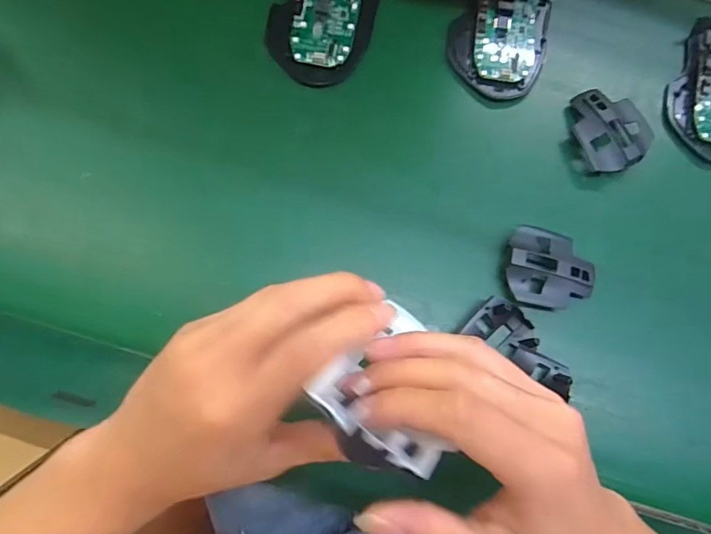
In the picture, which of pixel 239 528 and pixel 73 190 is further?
pixel 239 528

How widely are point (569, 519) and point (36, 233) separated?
365mm

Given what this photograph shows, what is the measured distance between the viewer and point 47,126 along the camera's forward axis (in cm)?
35.8

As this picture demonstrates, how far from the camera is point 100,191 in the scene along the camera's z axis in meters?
0.35

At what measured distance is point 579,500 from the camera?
0.540 ft

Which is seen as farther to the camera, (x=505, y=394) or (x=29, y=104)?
(x=29, y=104)

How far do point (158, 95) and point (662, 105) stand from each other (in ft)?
1.27

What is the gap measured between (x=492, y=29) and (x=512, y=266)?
186 millimetres

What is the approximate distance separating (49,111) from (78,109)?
1.9 cm

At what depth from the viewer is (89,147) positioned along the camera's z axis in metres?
0.36

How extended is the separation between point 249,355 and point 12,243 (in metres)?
0.25

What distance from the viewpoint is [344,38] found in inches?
14.34

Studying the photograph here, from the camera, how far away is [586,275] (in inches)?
12.24

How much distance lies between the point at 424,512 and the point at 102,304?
0.863ft

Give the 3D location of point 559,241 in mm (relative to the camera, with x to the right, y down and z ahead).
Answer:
(143, -16, 317)

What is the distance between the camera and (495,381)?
0.18 m

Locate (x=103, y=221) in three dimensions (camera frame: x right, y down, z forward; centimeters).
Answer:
(-17.4, -2.9, 34.5)

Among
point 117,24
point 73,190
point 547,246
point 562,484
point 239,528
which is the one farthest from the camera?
point 239,528

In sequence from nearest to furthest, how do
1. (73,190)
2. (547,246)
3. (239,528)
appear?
(547,246), (73,190), (239,528)

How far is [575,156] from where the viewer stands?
1.163 ft

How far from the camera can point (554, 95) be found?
36.6cm

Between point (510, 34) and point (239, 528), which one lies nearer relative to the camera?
point (510, 34)

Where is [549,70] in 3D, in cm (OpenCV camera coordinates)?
(15.3, -15.0, 36.9)
